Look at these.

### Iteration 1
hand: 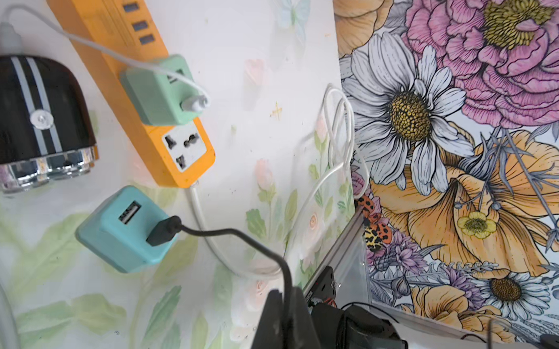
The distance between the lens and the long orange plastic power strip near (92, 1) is 17.4 cm.
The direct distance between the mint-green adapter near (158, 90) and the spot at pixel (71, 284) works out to 14.4 cm.
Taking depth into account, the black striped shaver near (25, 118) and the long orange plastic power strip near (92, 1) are 8.3 cm apart.
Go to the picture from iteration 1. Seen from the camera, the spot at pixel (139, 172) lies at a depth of 23.6 cm.

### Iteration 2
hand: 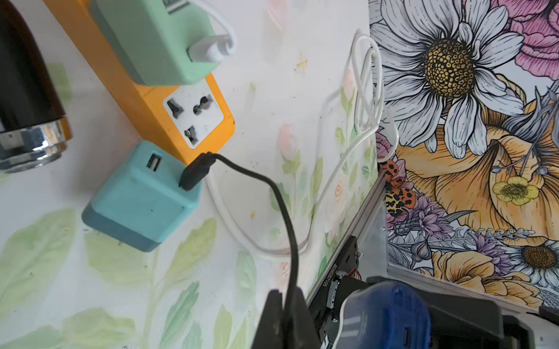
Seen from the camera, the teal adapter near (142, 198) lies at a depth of 14.2 cm.
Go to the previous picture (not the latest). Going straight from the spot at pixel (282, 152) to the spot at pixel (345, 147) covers 21.8 cm.

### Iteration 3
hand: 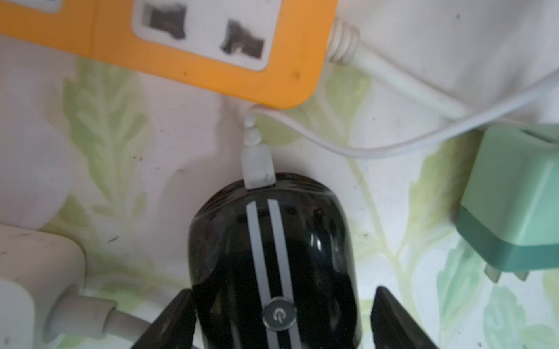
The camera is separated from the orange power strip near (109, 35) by 6.6 cm.
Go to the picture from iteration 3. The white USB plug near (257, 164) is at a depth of 9.4 cm.
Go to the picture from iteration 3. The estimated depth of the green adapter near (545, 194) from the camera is 8.7 cm.
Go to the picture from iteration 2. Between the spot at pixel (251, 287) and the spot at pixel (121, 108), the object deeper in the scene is the spot at pixel (251, 287).
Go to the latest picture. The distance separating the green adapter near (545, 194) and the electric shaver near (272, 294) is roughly 9.3 cm.
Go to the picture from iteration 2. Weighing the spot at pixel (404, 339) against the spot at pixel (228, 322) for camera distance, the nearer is the spot at pixel (404, 339).
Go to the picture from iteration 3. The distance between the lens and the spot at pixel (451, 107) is 10.4 cm.
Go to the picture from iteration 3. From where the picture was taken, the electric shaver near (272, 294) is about 8.1 cm away.
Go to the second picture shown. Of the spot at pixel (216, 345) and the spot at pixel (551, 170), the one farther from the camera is the spot at pixel (551, 170).
